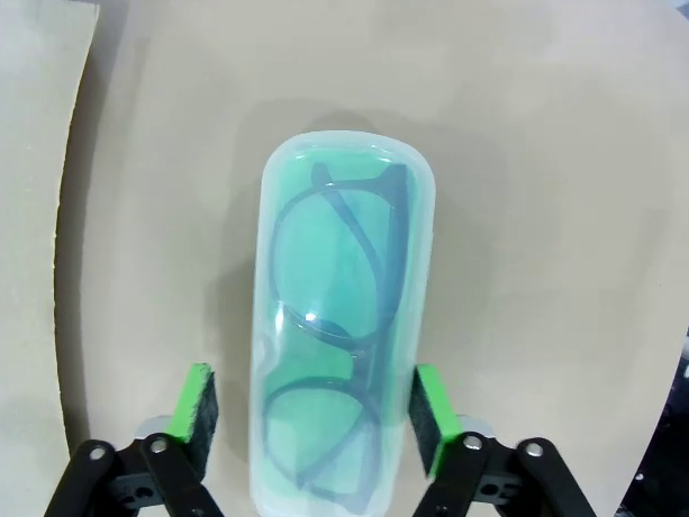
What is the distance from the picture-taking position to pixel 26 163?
0.390 feet

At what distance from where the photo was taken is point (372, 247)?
0.131 metres

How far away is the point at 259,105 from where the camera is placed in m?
0.151

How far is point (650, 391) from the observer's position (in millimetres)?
183

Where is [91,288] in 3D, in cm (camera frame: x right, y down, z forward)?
(-11.3, 1.3, 15.6)

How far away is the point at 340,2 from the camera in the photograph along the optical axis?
14.7cm

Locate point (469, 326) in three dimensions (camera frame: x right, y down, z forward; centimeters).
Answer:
(5.5, 3.0, 16.9)

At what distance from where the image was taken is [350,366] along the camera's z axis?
0.439 feet

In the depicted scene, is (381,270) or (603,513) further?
(603,513)

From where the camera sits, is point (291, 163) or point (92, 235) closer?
point (291, 163)

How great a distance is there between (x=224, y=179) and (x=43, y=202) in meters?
0.077

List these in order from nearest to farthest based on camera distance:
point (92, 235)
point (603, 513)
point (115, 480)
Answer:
point (115, 480)
point (92, 235)
point (603, 513)

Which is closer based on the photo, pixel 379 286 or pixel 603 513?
pixel 379 286

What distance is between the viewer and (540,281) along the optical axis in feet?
0.553

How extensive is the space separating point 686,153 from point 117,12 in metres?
0.307

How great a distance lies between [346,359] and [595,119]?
0.160 m

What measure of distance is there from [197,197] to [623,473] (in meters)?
0.294

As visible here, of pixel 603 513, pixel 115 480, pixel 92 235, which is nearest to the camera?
pixel 115 480

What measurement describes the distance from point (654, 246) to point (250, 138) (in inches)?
8.23

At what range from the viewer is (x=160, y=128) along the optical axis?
0.490 feet

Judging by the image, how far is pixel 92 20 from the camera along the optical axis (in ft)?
0.403

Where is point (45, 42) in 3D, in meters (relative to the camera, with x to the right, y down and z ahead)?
(-0.119, -0.087, 0.111)

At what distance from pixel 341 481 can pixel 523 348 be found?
0.332ft
